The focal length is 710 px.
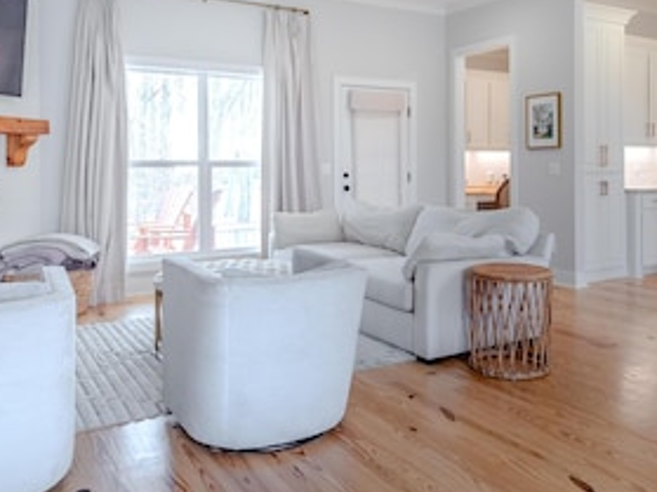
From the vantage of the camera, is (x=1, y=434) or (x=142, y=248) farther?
(x=142, y=248)

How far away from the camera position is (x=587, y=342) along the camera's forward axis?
4469mm

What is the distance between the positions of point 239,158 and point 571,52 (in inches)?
127

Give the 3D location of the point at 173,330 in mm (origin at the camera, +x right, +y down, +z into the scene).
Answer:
(-663, 367, 3117)

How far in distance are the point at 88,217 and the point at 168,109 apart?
4.20 feet

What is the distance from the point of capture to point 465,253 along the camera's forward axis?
13.3ft

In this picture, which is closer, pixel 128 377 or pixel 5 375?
pixel 5 375

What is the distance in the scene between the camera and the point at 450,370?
13.0ft

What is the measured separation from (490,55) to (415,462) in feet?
23.4

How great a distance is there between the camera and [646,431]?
9.65 ft

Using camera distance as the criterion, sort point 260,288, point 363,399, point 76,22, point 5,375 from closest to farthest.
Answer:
point 5,375 → point 260,288 → point 363,399 → point 76,22

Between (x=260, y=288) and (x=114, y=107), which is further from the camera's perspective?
(x=114, y=107)

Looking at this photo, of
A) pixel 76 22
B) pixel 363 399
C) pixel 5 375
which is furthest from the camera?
pixel 76 22

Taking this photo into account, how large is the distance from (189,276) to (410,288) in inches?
63.2

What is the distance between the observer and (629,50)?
23.8ft

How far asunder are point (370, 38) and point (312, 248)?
2964 millimetres

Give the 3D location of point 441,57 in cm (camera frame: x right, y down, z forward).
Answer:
(128, -210, 777)

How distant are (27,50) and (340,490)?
14.8 ft

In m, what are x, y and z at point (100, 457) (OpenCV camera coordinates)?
(-0.89, 0.84, 2.86)

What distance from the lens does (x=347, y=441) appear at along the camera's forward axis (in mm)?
2953

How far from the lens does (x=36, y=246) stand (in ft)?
17.3

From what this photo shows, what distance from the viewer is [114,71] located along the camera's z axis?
5.95 metres

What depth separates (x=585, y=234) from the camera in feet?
21.5
